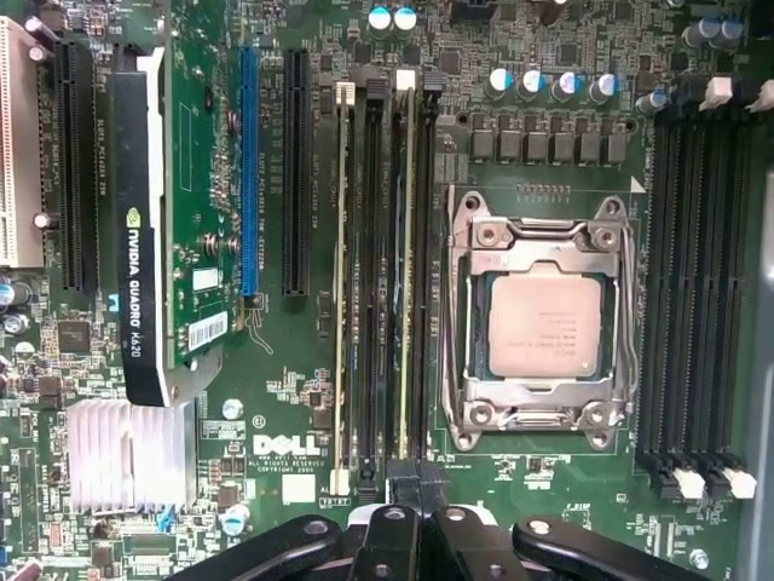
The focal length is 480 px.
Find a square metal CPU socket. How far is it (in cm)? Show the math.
Location: (544, 320)
Edges: (489, 324), (600, 324)
Apparent span = 600 - 489 = 111 px
Real span ~ 4.4 cm
Distance from the camera = focal length * real span / apparent span = 480 * 4.4 / 111 = 19.0 cm
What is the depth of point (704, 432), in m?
0.195
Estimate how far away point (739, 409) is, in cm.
19.6
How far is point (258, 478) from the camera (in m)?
0.193
